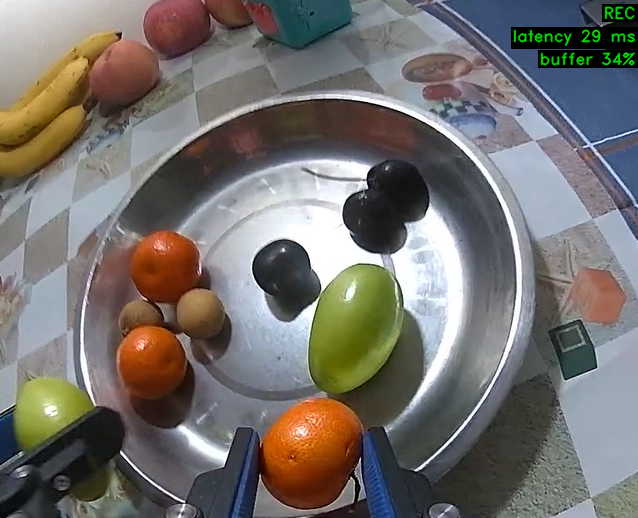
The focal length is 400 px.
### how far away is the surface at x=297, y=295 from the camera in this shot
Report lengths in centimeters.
I'd say 20.2 cm.

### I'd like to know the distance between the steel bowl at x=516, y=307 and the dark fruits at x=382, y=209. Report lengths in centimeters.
Looks like 8.1 cm.

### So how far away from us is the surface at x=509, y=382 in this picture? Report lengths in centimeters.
I'd say 12.7 cm.

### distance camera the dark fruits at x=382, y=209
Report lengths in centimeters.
Maybe 19.2 cm.

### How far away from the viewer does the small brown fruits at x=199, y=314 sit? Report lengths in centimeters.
I'd estimate 18.8 cm.

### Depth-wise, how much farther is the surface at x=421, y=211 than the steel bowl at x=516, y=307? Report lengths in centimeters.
6.6 cm more distance.

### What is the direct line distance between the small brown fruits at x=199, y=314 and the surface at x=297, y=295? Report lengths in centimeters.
About 5.0 cm, straight-line.

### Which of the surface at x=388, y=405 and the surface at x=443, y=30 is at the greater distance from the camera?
That would be the surface at x=443, y=30.

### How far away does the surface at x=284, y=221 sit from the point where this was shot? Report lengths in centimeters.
That's 22.7 cm.

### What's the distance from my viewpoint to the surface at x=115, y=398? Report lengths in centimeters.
Approximately 17.8 cm.

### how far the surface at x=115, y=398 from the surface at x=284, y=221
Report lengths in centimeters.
It comes to 13.5 cm.

